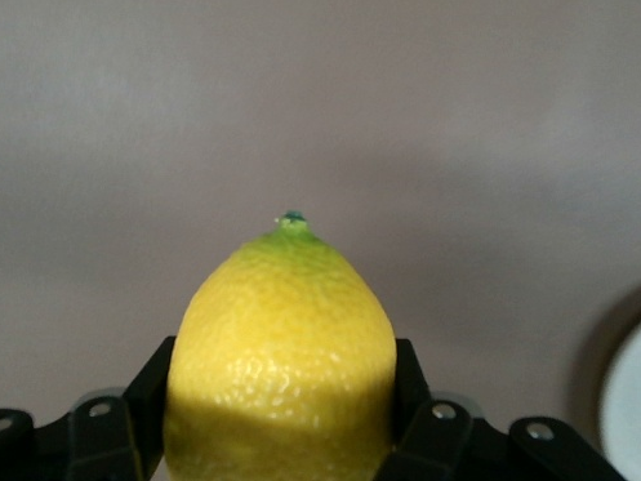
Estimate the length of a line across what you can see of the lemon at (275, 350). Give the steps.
Physical span ≈ 5.8 cm
Edge pixels: (173, 350), (394, 350)
Span in pixels = 394 − 173 = 221 px
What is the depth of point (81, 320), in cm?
35.3
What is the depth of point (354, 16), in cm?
34.3
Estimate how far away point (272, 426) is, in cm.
11.1
